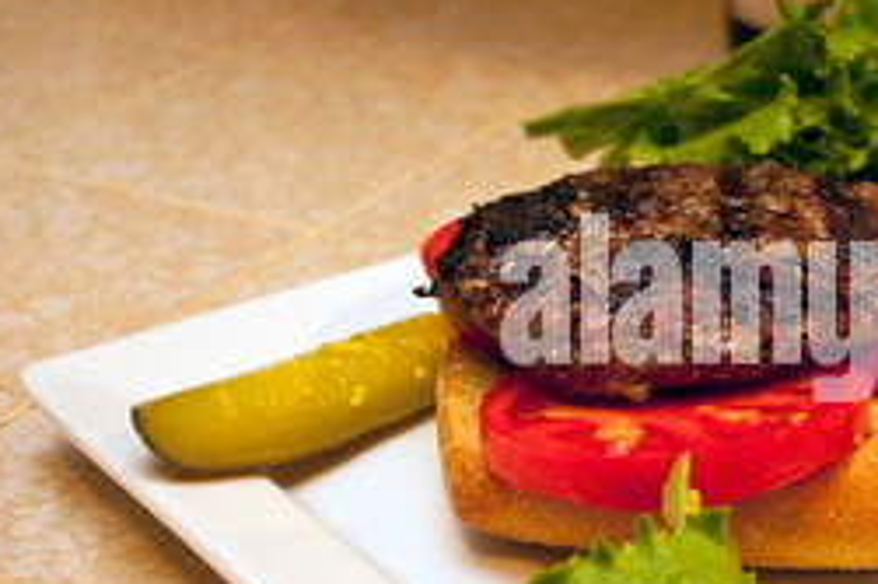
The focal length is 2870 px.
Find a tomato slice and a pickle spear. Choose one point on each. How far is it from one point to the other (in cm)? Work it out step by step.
Tomato slice: pixel (662, 435), depth ≈ 55.9 cm
Pickle spear: pixel (299, 400), depth ≈ 60.7 cm
Offset across the image ≈ 7.8 cm
Depth offset = 60.7 - 55.9 = 4.8 cm
Distance = √(offset across the image² + depth offset²) = √(7.8² + 4.8²) = 9.2 cm
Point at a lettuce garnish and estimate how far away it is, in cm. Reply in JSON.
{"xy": [827, 99], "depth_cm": 68.8}
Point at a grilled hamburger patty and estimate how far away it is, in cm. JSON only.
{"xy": [680, 229], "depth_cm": 58.7}
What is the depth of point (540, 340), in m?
0.571
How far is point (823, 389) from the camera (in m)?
0.569
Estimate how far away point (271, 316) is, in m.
0.665
